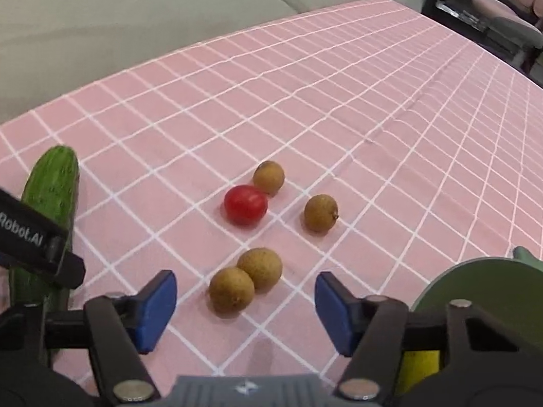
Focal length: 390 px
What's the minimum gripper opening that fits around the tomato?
0.030m.
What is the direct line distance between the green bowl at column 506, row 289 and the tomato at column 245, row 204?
0.180m.
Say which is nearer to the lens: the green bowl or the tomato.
The green bowl.
